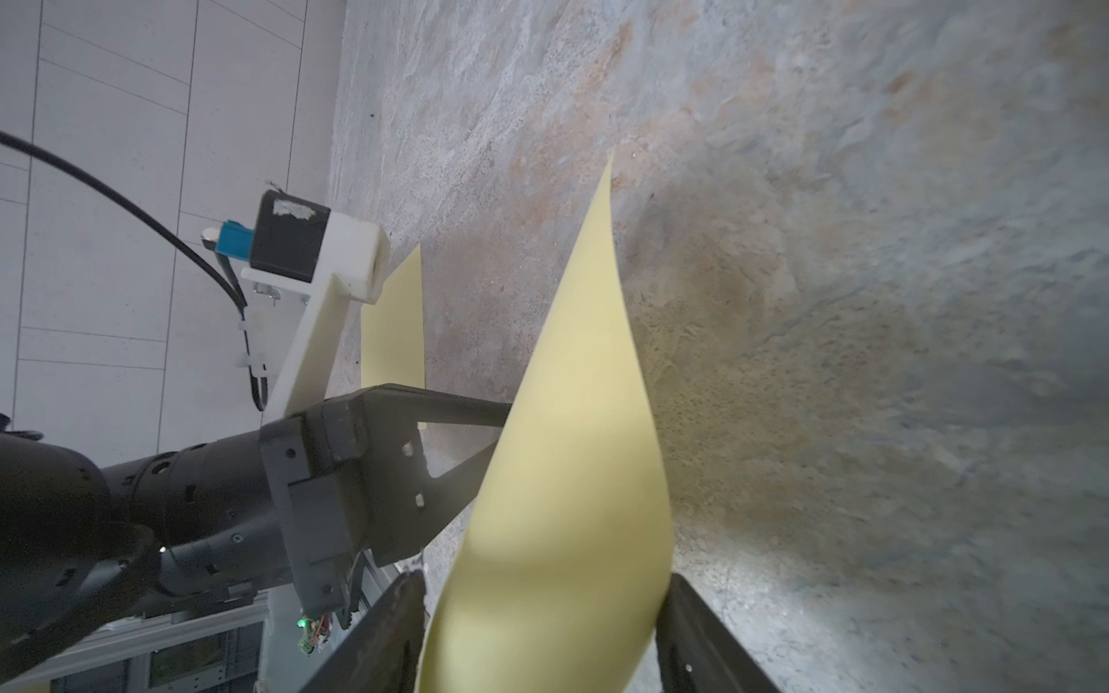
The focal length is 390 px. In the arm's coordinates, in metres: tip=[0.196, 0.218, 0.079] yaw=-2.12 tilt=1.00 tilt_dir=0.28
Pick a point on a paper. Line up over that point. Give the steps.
Paper: at (572, 571)
Where the gripper would land: (539, 589)
Offset right in the picture: about 0.016 m
Offset up in the picture: about 0.009 m
Picture right, in the arm's axes = (cos(yaw), sin(yaw)) = (cos(-2.12), sin(-2.12)) = (-0.522, -0.853)
Picture up, in the arm's axes = (-sin(yaw), cos(yaw)) = (0.853, -0.522)
Move = offset right * picture right + offset up * picture up = 0.016 * (-0.522, -0.853) + 0.009 * (0.853, -0.522) = (-0.001, -0.018) m
New position = tip + move = (0.196, 0.218) + (-0.001, -0.018) = (0.195, 0.200) m
Distance to move = sqrt((-0.001)^2 + (-0.018)^2) = 0.018 m
Lined up before moving (within 0.02 m)? 0.018 < 0.02, so yes
